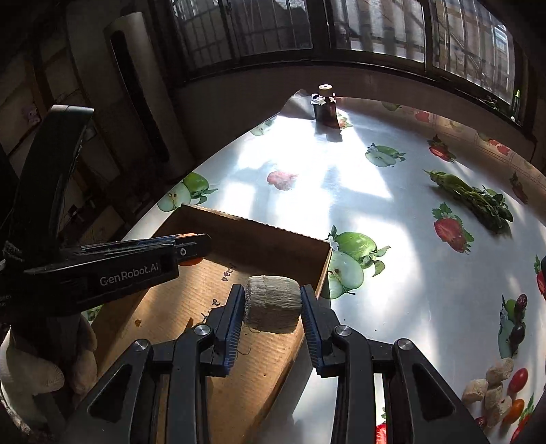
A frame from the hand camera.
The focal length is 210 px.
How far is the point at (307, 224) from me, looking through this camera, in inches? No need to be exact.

Roughly 10 in.

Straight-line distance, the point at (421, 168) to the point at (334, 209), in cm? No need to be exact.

Roughly 22 cm.

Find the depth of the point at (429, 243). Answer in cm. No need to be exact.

Roughly 21 cm.

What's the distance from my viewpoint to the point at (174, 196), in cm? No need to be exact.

Roughly 31 cm.

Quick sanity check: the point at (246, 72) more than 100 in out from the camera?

No.

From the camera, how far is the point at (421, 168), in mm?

Roughly 298 mm.

